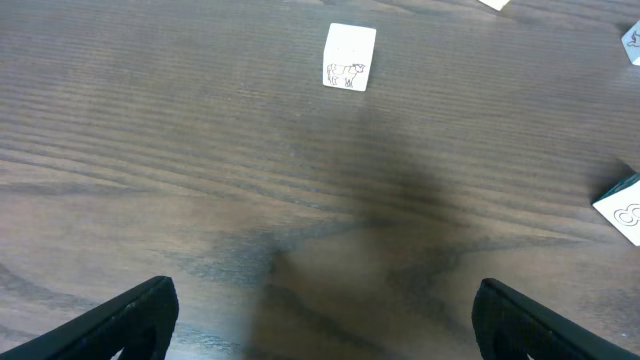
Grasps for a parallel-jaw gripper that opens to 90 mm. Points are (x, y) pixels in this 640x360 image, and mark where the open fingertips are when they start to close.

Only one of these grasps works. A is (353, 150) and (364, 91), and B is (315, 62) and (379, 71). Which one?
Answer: B

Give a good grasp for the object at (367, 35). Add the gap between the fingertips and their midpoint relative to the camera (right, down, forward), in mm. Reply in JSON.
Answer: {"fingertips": [[310, 60], [384, 72]], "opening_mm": 53, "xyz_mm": [18, -80, 228]}

